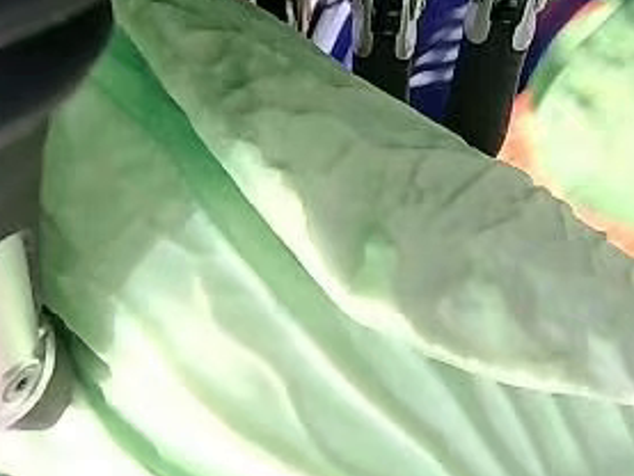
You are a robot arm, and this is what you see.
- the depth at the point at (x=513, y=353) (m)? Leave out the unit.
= 0.101
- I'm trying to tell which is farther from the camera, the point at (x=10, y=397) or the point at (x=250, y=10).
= point at (x=250, y=10)
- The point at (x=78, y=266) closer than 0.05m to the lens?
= No
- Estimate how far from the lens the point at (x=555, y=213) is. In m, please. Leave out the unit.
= 0.113
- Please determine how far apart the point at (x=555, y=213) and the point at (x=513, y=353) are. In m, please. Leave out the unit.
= 0.025
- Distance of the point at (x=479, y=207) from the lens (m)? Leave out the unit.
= 0.108
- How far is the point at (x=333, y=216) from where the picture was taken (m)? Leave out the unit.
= 0.097
